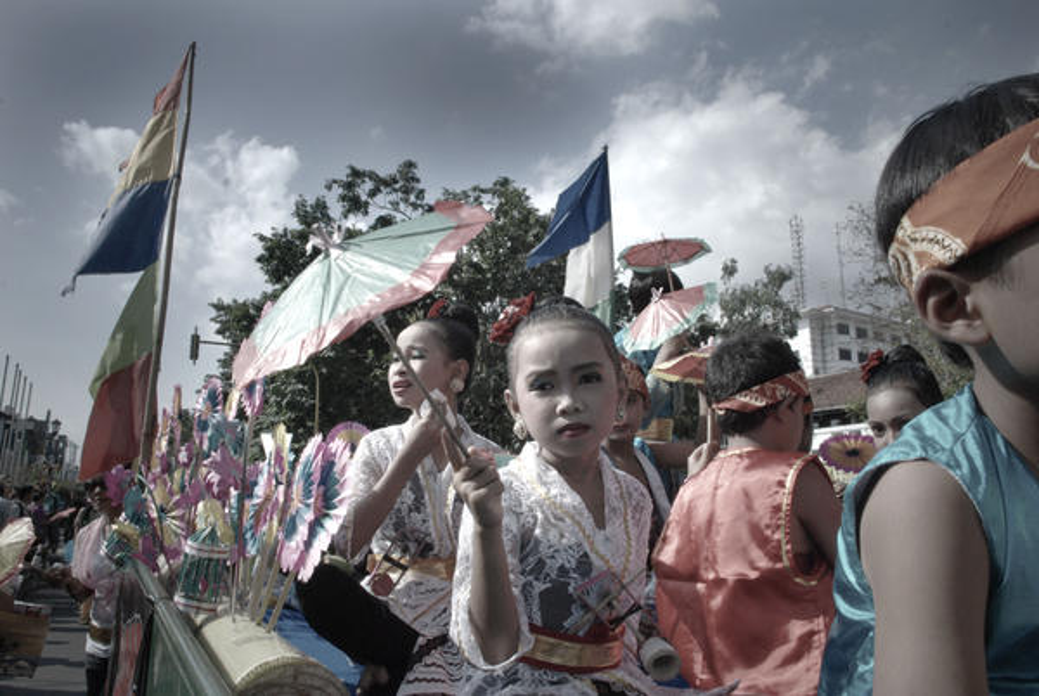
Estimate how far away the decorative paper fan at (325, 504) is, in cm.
186.9
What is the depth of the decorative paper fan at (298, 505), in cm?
193.6
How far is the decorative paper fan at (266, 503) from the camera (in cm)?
221.3
